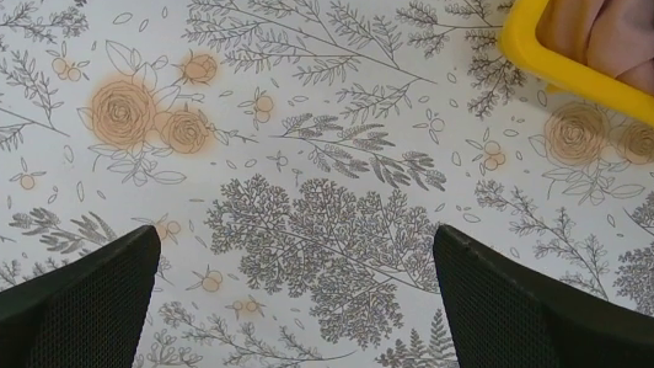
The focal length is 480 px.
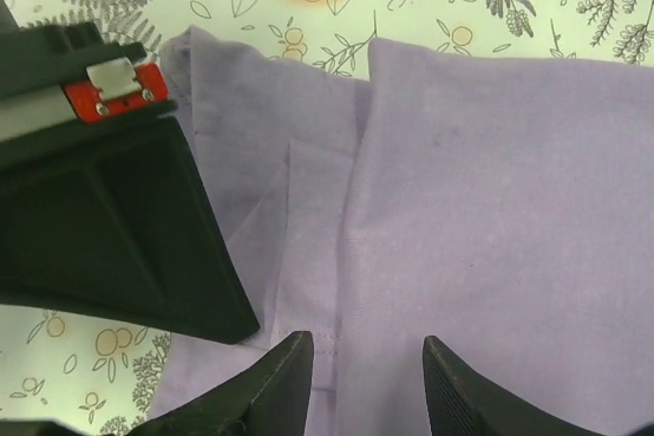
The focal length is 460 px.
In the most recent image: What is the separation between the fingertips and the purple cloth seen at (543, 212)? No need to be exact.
About 8 cm.
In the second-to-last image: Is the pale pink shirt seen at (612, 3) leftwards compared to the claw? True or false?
False.
